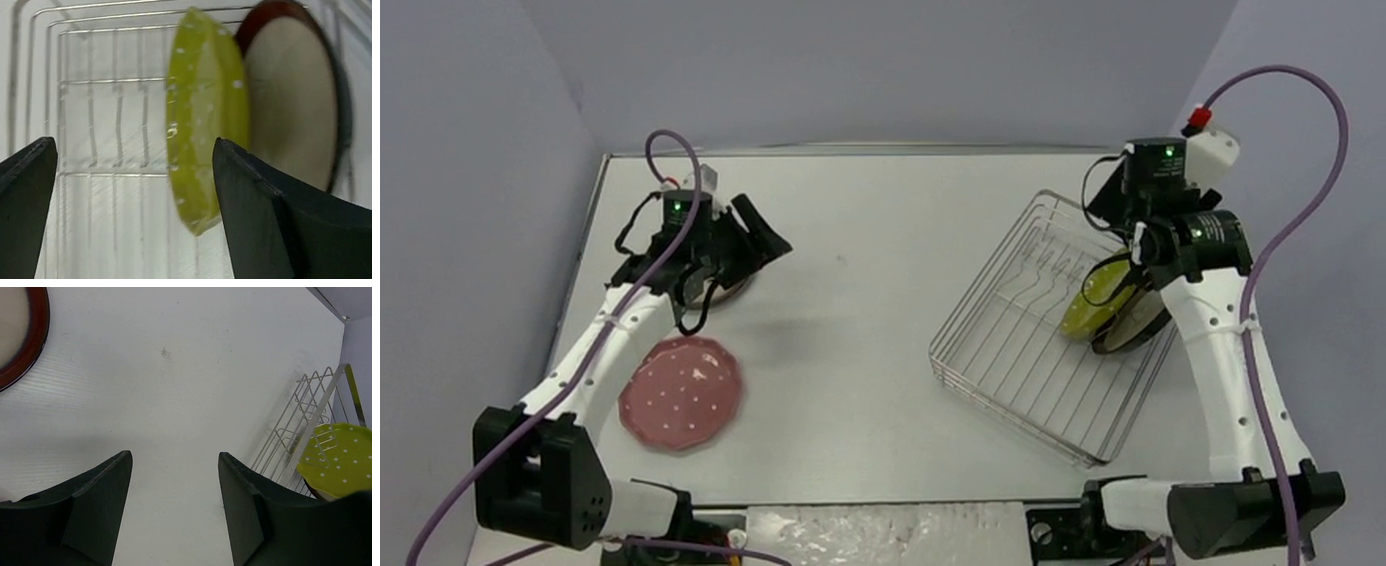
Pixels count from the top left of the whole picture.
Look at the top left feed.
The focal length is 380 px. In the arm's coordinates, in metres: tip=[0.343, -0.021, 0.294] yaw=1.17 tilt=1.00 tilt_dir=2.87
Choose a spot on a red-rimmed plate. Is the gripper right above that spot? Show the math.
Red-rimmed plate: pixel (298, 100)
Spot straight below the gripper: (184, 143)
Offset right in the picture ≈ 0.096 m
Offset up in the picture ≈ 0.032 m
Picture right, in the arm's axes = (cos(yaw), sin(yaw)) = (cos(1.17), sin(1.17)) = (0.390, 0.921)
Picture up, in the arm's axes = (-sin(yaw), cos(yaw)) = (-0.921, 0.390)
Move = offset right · picture right + offset up · picture up = 0.096 · (0.390, 0.921) + 0.032 · (-0.921, 0.390) = (0.008, 0.101) m
Goal = tip + move = (0.343, -0.021) + (0.008, 0.101) = (0.351, 0.080) m
Distance to move = √(0.008² + 0.101²) = 0.101 m
Lined up (within 0.02 m)? 0.101 ≥ 0.02, so no
